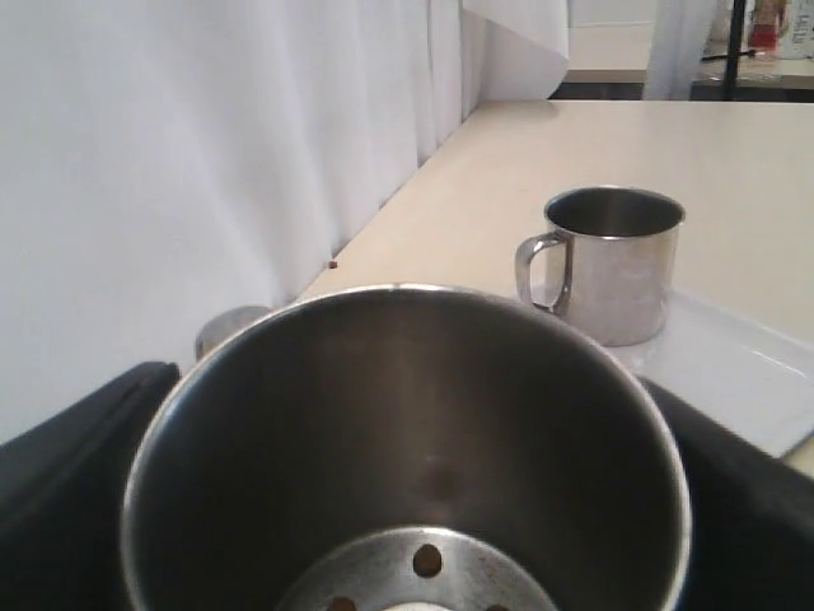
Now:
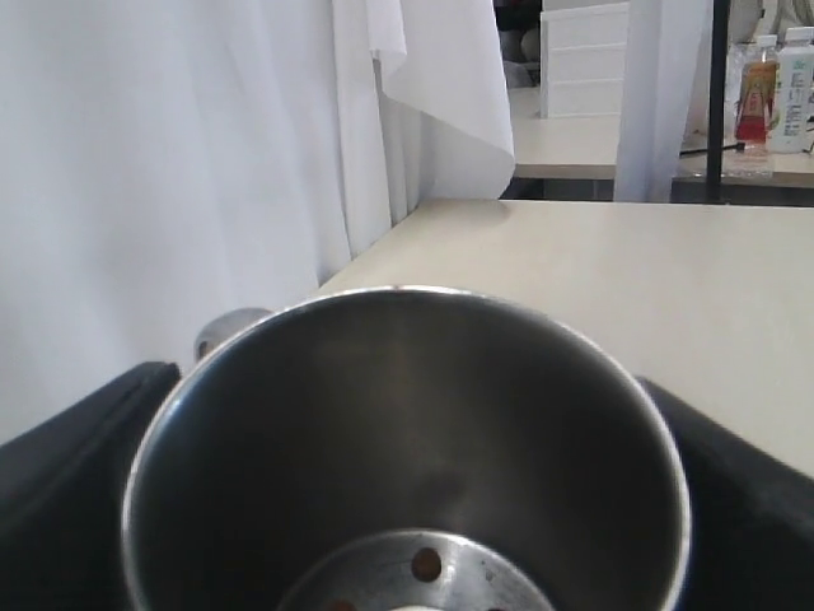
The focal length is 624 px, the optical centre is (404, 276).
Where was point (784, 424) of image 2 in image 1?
[790, 243]
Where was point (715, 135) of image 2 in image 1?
[735, 41]
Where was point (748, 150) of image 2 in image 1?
[758, 56]
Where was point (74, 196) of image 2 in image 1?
[305, 86]
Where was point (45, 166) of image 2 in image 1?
[293, 63]
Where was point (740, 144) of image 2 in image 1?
[752, 51]
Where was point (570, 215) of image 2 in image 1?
[613, 112]
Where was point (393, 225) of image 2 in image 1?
[460, 126]
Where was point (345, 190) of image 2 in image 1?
[434, 89]
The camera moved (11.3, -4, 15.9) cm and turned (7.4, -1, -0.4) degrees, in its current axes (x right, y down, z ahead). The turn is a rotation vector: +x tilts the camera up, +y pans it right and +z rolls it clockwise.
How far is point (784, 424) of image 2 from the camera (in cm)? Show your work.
Same point in image 1: (790, 243)
Lens distortion: small
Corrected for the turn = (790, 243) rotated by (-7.4, 1, 0.4) degrees = (806, 327)
Disparity in y = 327 − 424 = -97 px
Pixels from centre = 327 − 276 = 51 px
Depth = (focal length × move down − pixels from centre × move ahead) / disparity = (624 × (-4) − 51 × 15.9) / (-97) = (-2496 − 810.9) / (-97) = -3306.9 / (-97) = 34.1 cm
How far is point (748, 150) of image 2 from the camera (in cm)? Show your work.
Same point in image 1: (758, 56)
Lens distortion: small
Corrected for the turn = (758, 56) rotated by (-7.4, 1, 0.4) degrees = (761, 144)
Disparity in x = 761 − 748 = 13 px
Pixels from centre = 761 − 404 = 357 px
Depth = (focal length × move right − pixels from centre × move ahead) / disparity = (624 × 11.3 − 357 × 15.9) / 13 = (7051.2 − 5676.3) / 13 = 1374.9 / 13 = 105.8 cm
